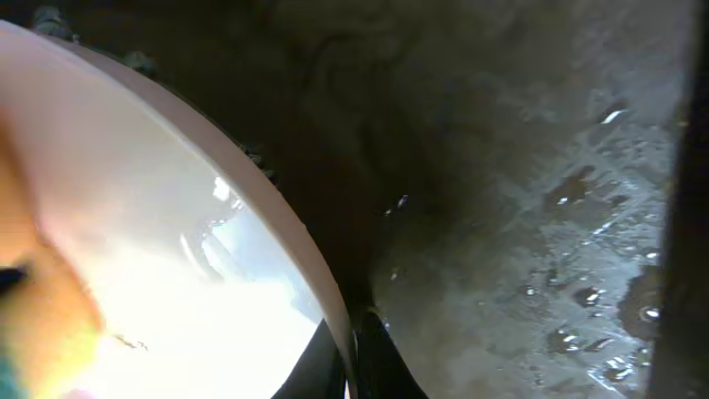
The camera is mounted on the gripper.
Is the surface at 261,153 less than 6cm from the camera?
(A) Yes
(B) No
B

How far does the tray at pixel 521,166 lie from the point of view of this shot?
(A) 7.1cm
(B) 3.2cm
A

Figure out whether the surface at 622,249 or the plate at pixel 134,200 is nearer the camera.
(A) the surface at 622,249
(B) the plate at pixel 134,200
A

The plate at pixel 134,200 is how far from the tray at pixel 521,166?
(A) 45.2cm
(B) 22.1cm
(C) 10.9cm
C

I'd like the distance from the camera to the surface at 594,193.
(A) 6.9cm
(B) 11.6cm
A

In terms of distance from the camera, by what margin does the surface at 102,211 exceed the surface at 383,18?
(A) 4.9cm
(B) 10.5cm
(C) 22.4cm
A

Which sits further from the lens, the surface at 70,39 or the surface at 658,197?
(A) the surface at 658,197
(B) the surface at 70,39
B

